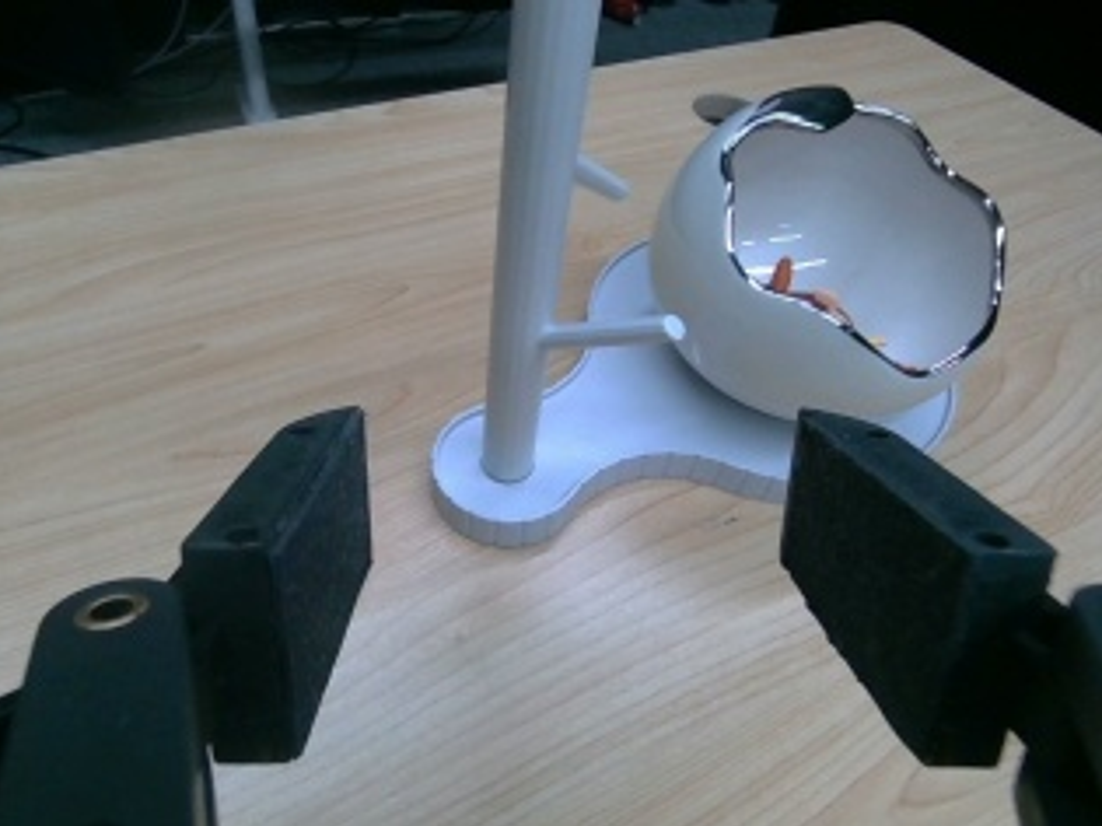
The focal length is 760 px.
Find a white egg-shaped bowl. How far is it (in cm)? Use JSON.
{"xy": [813, 190], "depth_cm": 33.0}
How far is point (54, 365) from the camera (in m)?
0.32
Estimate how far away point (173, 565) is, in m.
0.27
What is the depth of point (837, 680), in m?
0.26
